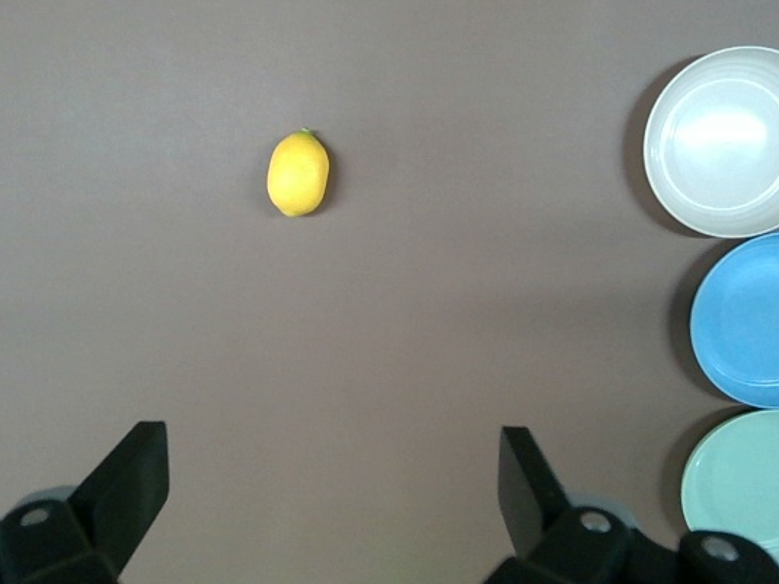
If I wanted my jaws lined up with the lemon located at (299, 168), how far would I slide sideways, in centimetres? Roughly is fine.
6 left
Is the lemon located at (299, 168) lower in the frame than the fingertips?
no
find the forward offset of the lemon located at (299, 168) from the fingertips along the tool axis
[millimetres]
419
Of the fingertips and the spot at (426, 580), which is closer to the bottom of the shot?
the spot at (426, 580)
